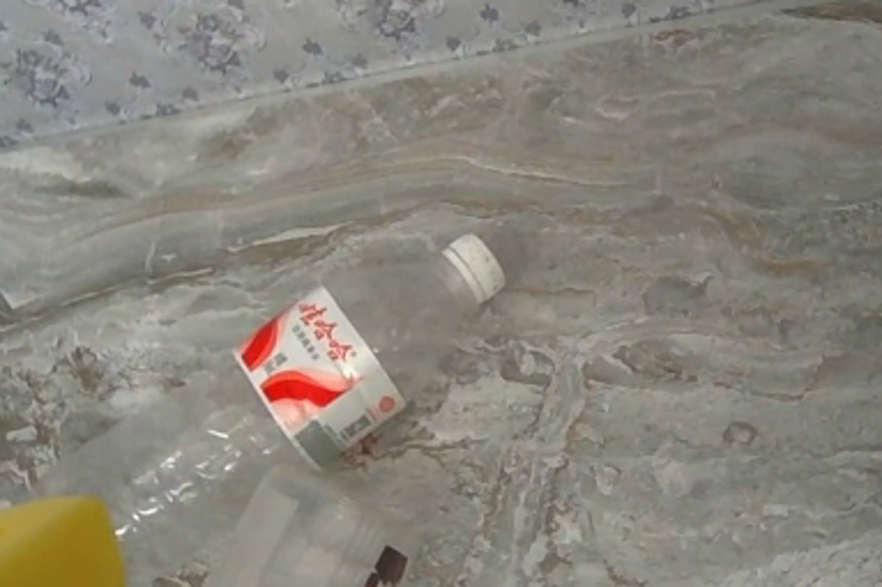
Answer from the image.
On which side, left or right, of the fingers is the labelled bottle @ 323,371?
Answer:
left
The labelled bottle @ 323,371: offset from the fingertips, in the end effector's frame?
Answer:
left 97 mm; down 160 mm; forward 244 mm
